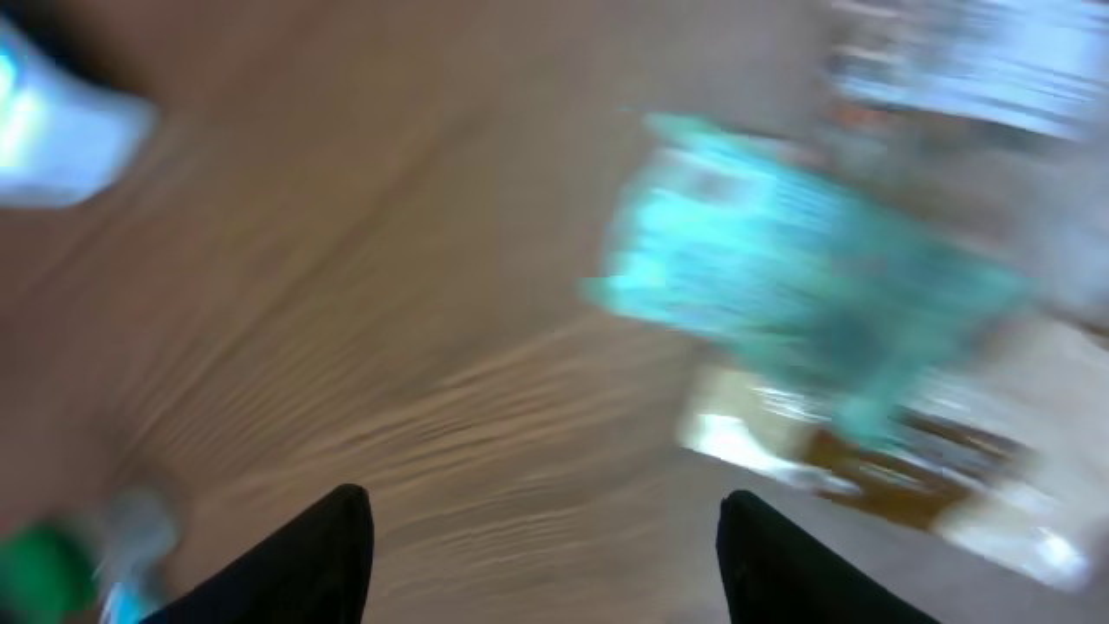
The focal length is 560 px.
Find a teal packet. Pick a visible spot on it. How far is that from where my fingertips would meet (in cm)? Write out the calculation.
Where the fingertips would meet: at (548, 516), depth ~ 9.5 cm
Teal packet: at (759, 260), depth ~ 23.8 cm
Ahead = object depth - fingertip depth = 23.8 - 9.5 = 14.3 cm
Right of the fingertips ~ 8.9 cm
Down from the fingertips ~ -5.6 cm
Straight-line distance = sqrt(ahead**2 + right**2 + down**2) = sqrt(14.3**2 + 8.9**2 + (-5.6)**2) = 17.7 cm
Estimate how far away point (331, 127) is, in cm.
30.7
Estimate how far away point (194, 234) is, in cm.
36.5
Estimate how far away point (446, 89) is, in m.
0.277
